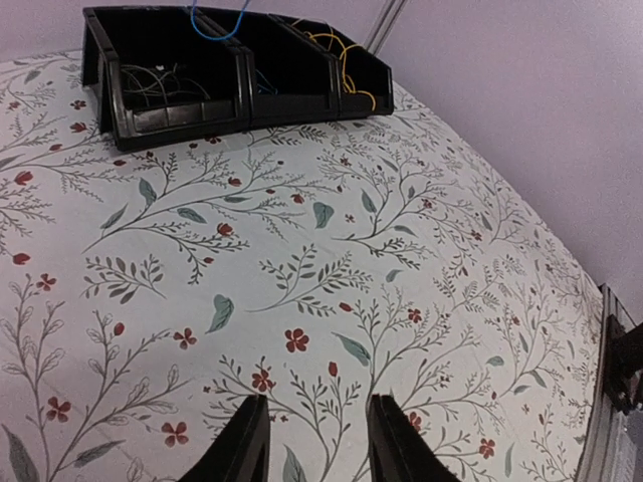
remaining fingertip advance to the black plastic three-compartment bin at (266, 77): 39 centimetres
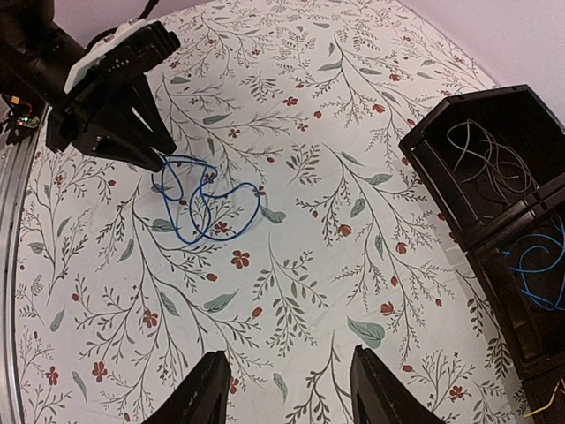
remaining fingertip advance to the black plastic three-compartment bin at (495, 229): 11 centimetres
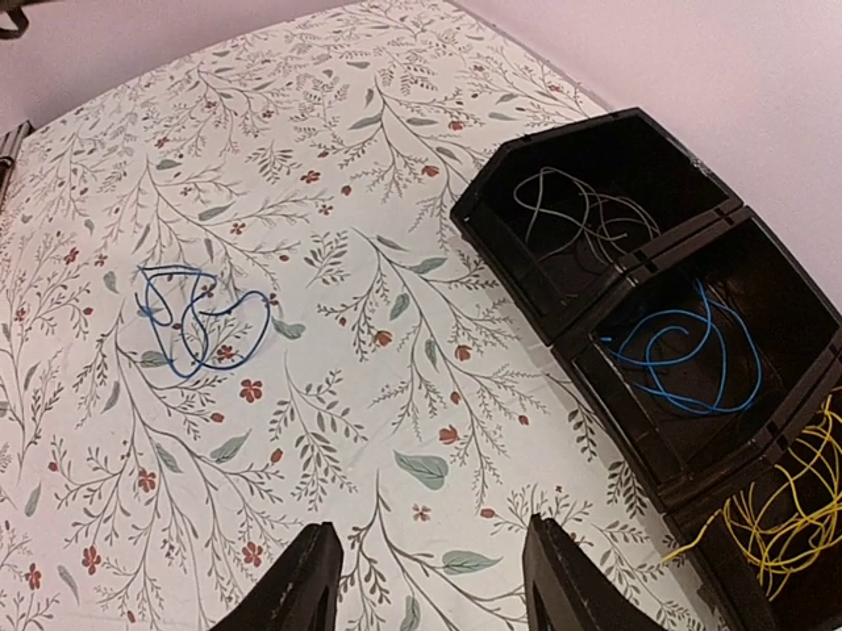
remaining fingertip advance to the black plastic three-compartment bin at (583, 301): 16 centimetres
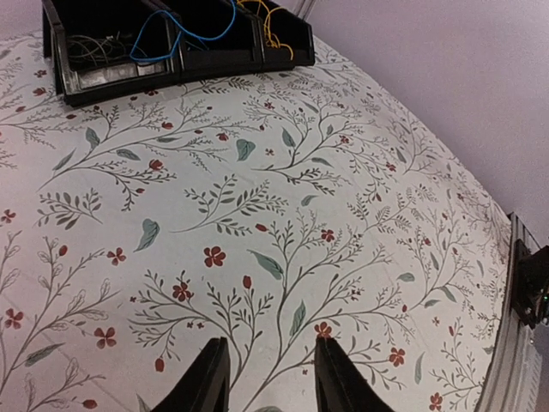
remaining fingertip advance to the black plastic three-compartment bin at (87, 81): 17 centimetres
